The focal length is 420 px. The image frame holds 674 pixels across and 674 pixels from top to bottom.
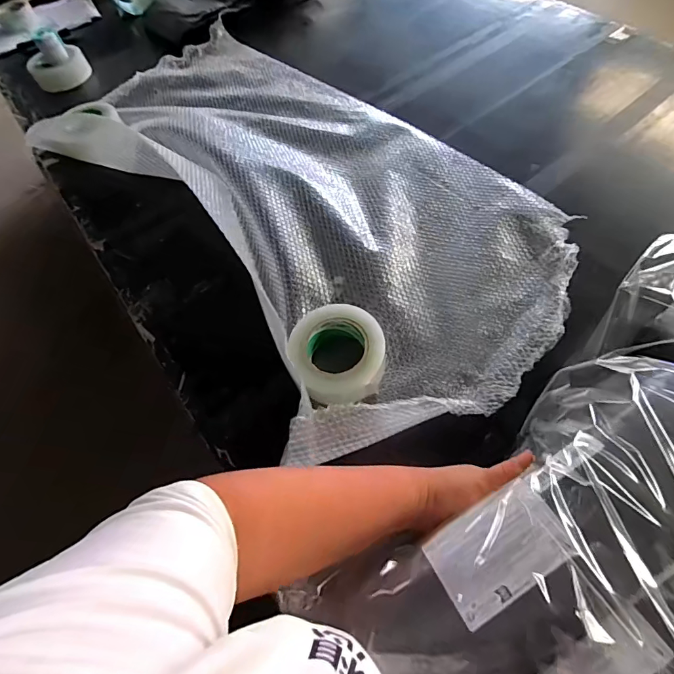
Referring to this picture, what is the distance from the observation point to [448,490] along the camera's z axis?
1.337 feet

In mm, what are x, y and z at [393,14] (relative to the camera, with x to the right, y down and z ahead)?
(144, -815, 990)

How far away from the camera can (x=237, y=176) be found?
2.219ft

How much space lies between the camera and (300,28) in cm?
103.0

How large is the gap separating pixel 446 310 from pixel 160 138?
0.593 metres

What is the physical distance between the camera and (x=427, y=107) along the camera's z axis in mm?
821

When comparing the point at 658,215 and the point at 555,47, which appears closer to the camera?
the point at 658,215

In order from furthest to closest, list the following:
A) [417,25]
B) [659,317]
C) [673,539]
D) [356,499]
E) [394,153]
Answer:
[417,25], [394,153], [659,317], [356,499], [673,539]

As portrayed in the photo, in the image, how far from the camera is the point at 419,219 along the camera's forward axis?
2.228ft

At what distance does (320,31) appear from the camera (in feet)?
3.279

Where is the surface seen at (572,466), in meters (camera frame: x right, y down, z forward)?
(0.195, 0.105, 0.352)

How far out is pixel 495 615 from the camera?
0.317 m

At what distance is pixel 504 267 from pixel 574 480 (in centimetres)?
36.8

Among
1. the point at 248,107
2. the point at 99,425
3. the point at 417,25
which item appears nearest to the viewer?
the point at 99,425

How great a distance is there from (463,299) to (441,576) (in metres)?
0.381

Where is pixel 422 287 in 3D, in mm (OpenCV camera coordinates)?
(129, -76, 625)

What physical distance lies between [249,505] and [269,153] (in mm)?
578

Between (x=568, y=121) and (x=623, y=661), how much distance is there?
84.3cm

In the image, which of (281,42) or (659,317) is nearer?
(659,317)

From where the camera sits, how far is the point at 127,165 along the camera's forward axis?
2.570 feet

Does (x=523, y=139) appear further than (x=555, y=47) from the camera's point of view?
No

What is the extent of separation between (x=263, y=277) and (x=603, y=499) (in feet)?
1.622

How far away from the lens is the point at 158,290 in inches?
26.11
